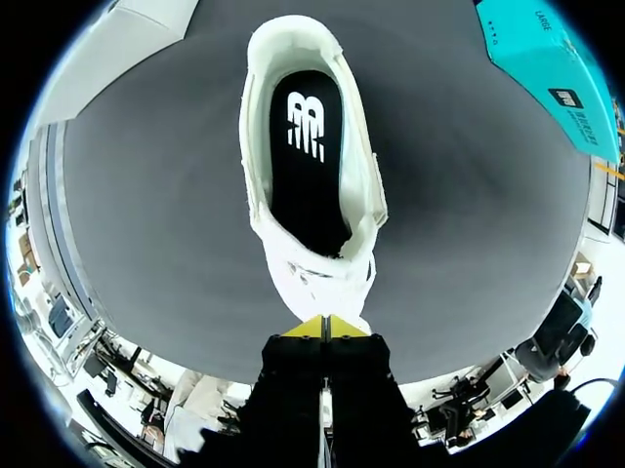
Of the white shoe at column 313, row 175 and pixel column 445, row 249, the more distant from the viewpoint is pixel column 445, row 249.
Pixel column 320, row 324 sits 0.094 m from the camera.
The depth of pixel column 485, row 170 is 0.194 m.
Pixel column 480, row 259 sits 0.250 m from the camera.
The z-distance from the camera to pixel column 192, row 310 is 0.276 m.
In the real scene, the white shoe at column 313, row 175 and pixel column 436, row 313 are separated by 0.288 m, point to point.
